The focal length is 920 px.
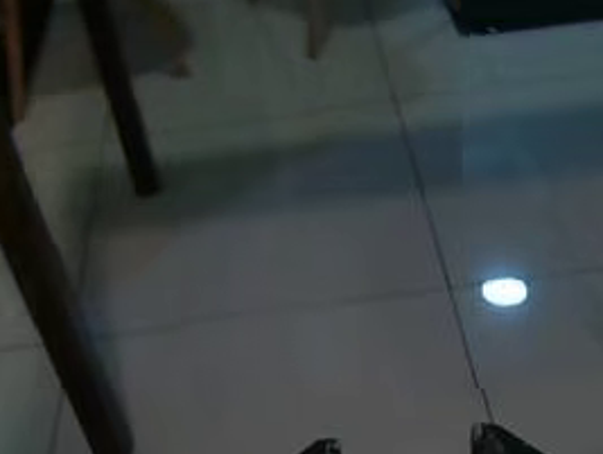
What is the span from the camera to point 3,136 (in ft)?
2.748

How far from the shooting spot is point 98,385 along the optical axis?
102.1 cm

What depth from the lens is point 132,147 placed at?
150.9 centimetres

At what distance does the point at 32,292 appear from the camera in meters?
0.925
